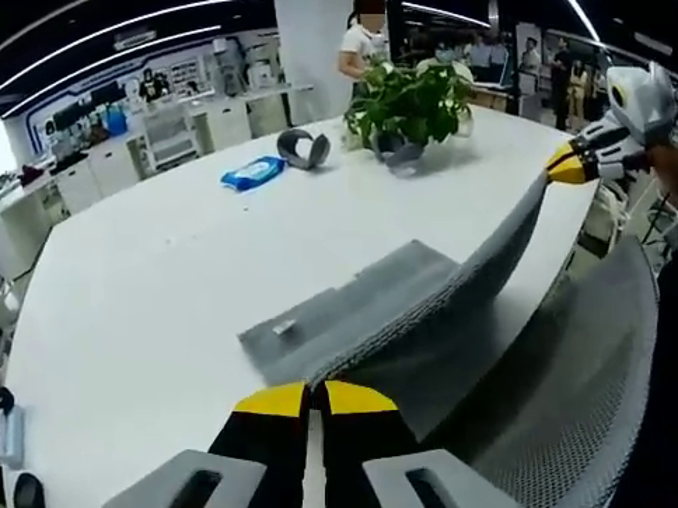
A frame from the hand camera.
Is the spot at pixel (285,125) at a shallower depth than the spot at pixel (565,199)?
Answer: no
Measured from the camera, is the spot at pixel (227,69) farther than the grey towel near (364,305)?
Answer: yes
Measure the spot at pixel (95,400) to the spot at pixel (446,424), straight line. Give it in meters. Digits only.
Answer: 0.47
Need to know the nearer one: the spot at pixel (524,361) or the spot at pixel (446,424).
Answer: spot at pixel (446,424)
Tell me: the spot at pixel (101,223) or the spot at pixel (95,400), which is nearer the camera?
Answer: spot at pixel (95,400)
